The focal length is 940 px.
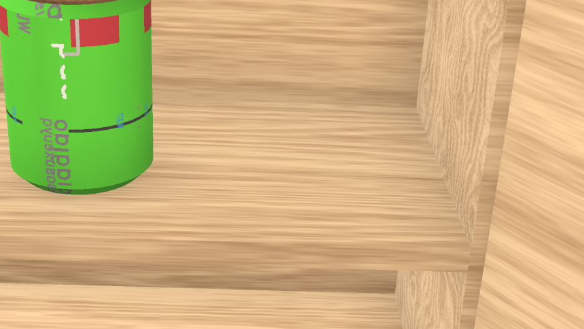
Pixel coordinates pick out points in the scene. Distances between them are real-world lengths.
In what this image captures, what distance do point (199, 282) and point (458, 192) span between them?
23.5 cm

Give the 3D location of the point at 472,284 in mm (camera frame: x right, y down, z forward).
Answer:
(83, 55, 434)

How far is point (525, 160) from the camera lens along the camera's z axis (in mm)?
395

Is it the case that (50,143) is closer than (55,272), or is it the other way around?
(50,143)

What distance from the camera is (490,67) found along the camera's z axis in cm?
40.2

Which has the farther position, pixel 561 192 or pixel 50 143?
pixel 50 143

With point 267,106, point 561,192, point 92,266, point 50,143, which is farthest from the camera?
point 92,266

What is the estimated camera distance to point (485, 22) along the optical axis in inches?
16.32

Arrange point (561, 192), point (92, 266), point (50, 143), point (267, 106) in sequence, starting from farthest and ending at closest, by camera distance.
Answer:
1. point (92, 266)
2. point (267, 106)
3. point (50, 143)
4. point (561, 192)

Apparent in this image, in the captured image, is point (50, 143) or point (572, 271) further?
point (50, 143)

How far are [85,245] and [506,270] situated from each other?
187 mm

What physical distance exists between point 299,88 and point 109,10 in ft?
0.582

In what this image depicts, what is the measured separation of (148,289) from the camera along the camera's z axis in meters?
0.629

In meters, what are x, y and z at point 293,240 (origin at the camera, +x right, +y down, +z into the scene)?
(0.001, 0.034, 0.426)

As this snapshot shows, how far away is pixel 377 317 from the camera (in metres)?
0.612

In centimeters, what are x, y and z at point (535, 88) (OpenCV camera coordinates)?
(9.8, -3.1, 38.2)

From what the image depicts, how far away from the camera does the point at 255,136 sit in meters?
0.529

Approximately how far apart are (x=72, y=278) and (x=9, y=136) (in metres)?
0.192

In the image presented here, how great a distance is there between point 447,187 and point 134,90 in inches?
6.49

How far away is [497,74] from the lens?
391 mm

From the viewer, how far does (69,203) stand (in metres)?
0.447

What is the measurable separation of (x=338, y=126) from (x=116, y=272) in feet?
0.617

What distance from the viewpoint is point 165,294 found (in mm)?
624
